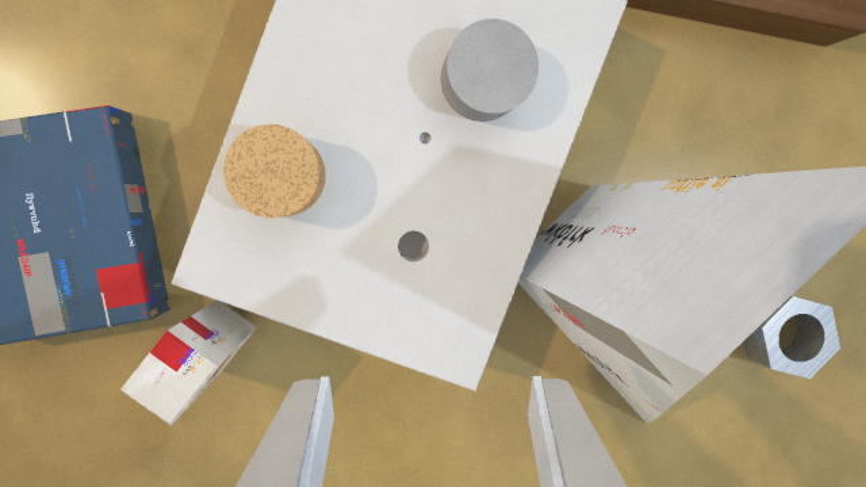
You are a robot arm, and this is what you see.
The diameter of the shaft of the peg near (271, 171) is 1.1 inches.
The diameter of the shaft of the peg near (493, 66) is 1.1 inches.
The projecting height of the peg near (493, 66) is 0.8 inches.
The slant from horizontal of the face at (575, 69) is 0°.
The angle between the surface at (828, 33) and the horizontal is 90°.
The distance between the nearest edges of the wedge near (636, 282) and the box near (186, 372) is 4.2 inches.
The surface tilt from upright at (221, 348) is 0°.
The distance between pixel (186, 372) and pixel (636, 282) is 5.4 inches.
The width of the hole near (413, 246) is 0.4 inches.
